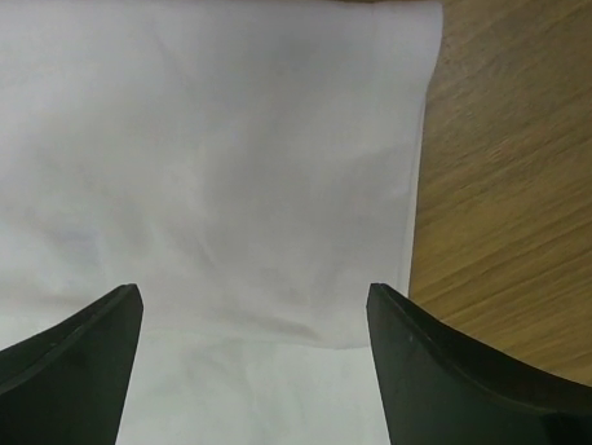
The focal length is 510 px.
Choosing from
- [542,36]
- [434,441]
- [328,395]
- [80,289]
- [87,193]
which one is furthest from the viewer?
[328,395]

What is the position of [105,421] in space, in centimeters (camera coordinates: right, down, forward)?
(-4.5, 4.6, 11.5)

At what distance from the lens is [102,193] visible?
194 millimetres

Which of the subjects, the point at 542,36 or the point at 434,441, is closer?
the point at 434,441

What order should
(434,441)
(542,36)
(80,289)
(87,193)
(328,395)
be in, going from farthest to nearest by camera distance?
(328,395) → (80,289) → (87,193) → (542,36) → (434,441)

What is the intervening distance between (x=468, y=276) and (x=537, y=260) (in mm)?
29

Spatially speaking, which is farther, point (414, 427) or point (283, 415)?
point (283, 415)

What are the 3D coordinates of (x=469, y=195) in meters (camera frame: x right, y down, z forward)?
(0.067, -0.010, 0.200)

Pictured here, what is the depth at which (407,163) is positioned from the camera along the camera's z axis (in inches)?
7.56

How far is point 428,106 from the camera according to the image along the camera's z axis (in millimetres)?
182

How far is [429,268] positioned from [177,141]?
0.115 meters

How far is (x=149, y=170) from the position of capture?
0.190 meters

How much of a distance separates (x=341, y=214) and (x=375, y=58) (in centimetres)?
6.0

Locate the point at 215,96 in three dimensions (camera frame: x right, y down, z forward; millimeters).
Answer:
(-28, -44, 177)

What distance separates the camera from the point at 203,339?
0.231m

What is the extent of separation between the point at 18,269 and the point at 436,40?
187 mm

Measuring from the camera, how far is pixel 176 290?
21.7 centimetres

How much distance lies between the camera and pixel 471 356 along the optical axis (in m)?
0.092

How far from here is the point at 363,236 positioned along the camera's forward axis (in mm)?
206

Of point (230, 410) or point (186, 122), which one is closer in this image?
point (186, 122)

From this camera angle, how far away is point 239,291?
218 millimetres

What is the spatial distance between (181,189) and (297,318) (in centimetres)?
7.8

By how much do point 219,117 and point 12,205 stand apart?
3.59 inches
